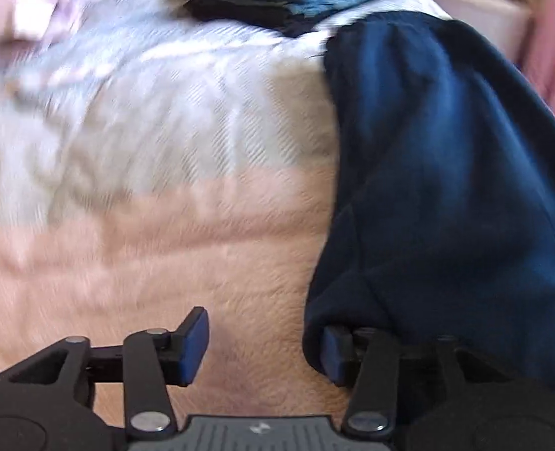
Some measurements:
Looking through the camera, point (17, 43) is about 47.4 cm away.
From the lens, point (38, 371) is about 7.6 cm away.
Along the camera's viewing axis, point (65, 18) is 44.8 cm out.
